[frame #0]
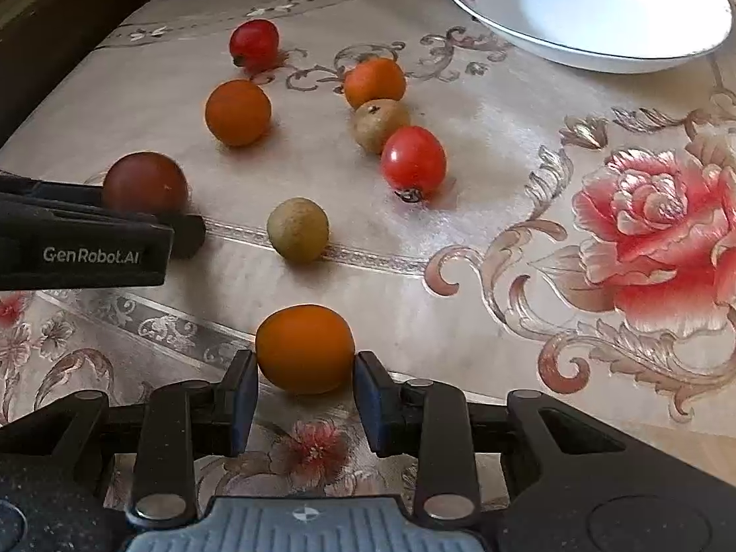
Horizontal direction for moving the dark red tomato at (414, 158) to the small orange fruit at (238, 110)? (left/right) left
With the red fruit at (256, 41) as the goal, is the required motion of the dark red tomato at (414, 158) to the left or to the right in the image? left
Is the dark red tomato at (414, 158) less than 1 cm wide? no
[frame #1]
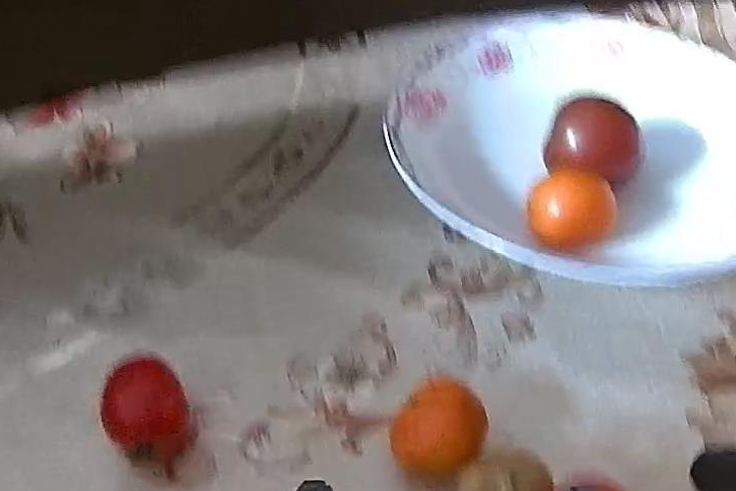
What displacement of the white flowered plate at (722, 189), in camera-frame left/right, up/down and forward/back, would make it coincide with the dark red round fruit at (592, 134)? 6.5 cm left / 1.5 cm up / 2.8 cm back
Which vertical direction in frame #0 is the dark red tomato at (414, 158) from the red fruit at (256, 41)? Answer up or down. down
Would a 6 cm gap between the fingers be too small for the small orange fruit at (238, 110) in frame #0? no
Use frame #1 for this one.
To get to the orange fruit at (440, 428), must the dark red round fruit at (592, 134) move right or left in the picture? left
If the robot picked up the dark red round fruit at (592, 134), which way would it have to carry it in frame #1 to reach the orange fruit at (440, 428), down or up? down
